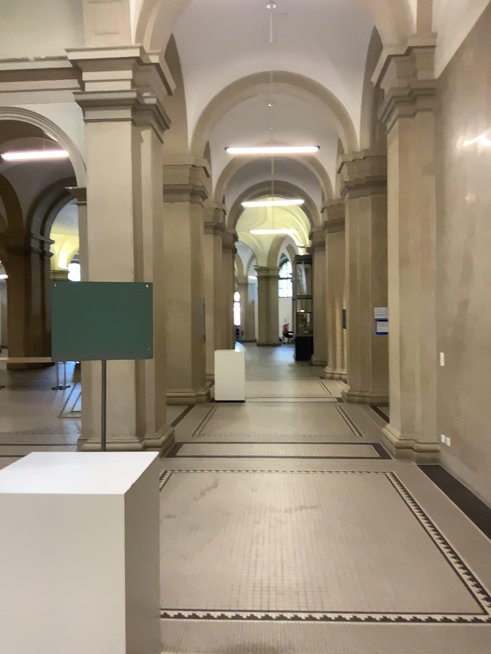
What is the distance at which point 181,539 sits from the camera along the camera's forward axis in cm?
392

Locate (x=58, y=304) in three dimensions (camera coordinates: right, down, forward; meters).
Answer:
(-0.94, -0.08, 2.75)

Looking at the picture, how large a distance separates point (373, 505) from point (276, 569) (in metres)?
1.40

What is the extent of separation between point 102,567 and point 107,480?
30cm

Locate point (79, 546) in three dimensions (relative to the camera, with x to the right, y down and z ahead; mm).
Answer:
(-594, 817, 1959)

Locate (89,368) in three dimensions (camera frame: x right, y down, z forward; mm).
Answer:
(-788, 244, 2770)

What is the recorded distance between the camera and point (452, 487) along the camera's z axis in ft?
16.1

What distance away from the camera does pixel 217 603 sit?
3.06m

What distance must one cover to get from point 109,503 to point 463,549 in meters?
2.78

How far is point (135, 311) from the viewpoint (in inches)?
112

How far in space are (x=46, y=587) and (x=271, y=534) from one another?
2.32m

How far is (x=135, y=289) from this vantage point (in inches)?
113

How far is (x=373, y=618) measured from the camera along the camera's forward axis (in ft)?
9.40

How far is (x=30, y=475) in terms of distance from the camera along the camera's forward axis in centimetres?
212

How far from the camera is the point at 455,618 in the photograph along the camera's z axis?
2855 mm

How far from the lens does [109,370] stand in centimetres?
282
